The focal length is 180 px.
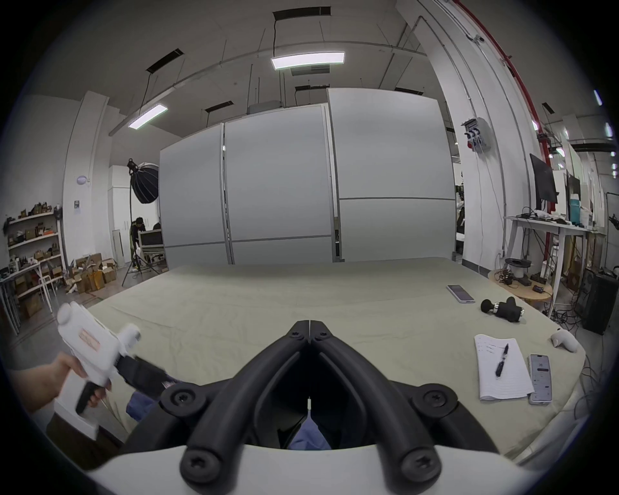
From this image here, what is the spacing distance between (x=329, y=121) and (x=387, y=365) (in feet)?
5.730

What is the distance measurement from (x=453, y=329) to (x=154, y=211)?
8147 millimetres

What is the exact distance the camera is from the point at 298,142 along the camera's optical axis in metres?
1.436

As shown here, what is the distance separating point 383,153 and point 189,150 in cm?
194.4

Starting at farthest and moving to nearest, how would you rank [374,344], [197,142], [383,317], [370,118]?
1. [197,142]
2. [370,118]
3. [383,317]
4. [374,344]

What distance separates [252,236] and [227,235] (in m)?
0.263

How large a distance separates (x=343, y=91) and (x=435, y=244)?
5.549 ft

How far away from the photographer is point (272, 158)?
1.481 m

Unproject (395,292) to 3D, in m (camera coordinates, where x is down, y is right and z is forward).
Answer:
(0.178, 0.345, 0.676)

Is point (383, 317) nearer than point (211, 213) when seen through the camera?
Yes

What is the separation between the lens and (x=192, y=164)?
154.2cm

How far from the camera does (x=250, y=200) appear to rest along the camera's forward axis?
5.148 feet

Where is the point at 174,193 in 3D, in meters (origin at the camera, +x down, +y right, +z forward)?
(-0.600, -1.492, 1.623)

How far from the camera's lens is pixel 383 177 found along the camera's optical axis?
1.419m

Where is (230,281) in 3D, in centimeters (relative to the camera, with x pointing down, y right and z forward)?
(18.1, -42.5, 92.4)

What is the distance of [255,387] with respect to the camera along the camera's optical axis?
6.3 cm

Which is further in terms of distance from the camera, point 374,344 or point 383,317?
point 383,317

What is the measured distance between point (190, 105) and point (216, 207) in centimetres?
668.2

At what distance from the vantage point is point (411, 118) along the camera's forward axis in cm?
127.7

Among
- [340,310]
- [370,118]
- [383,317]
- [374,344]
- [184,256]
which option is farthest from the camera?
[184,256]

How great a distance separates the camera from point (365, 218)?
1498 millimetres

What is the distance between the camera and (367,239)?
1.530m

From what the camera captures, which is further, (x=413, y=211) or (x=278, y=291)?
(x=413, y=211)
